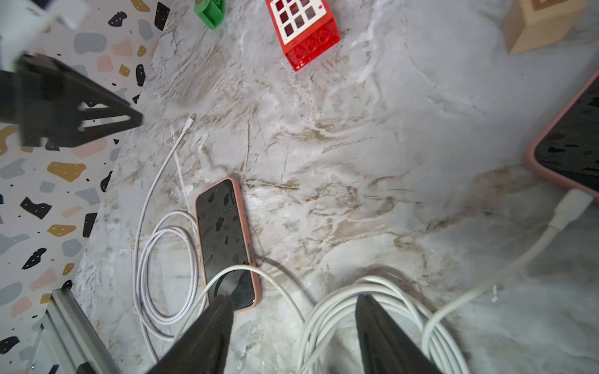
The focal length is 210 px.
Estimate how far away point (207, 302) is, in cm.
26.3
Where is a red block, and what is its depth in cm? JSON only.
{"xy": [304, 24], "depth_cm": 23.6}
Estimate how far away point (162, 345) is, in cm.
28.9
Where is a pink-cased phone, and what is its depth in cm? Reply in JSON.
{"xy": [535, 166], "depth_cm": 14.8}
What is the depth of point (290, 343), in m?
0.211
